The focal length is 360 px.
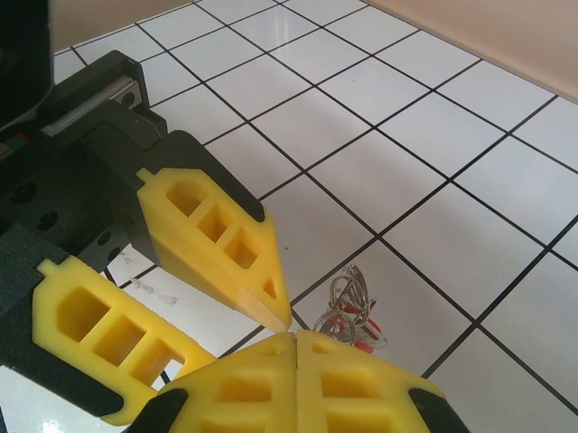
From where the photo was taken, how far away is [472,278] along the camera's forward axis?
0.284m

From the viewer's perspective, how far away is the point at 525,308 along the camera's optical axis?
10.55 inches

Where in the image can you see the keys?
(354, 317)

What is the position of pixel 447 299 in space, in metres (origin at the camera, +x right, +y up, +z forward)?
(0.123, -0.061, 0.275)

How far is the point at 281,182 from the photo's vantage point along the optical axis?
349mm

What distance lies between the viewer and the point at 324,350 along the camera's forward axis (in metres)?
0.079

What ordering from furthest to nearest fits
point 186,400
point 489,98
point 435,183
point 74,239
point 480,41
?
point 480,41
point 489,98
point 435,183
point 74,239
point 186,400

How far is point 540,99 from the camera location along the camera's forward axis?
0.404 m

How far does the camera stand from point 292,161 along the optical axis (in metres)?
0.364

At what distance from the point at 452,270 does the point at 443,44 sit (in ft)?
1.123

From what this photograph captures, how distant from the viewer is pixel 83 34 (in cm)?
52.8

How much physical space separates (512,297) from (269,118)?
292 millimetres

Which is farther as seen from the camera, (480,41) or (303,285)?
(480,41)

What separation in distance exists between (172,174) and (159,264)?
5.3 cm

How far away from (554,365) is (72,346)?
294mm

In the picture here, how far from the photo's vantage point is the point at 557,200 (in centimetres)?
32.4

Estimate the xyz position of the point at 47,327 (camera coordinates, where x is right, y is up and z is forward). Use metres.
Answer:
(-0.057, -0.025, 0.083)

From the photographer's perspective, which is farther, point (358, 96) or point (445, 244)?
point (358, 96)
